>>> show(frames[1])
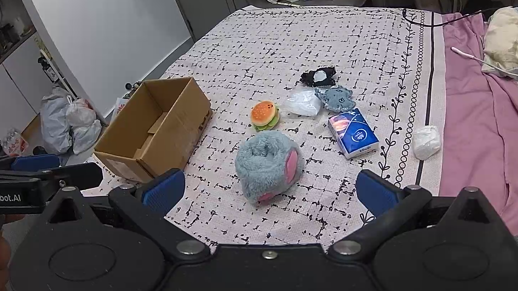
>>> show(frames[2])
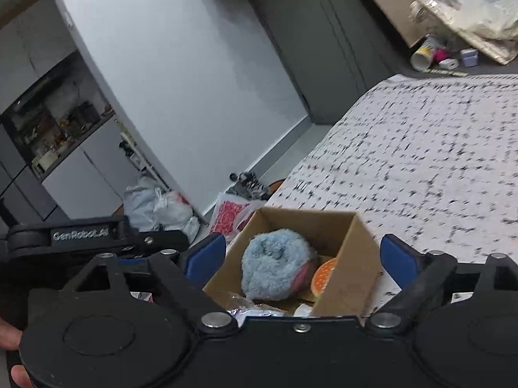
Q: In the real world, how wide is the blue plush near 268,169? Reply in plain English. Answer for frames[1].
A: The breadth of the blue plush near 268,169 is about 95 mm.
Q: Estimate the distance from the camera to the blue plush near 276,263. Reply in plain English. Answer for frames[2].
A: The distance between the lens and the blue plush near 276,263 is 323 mm.
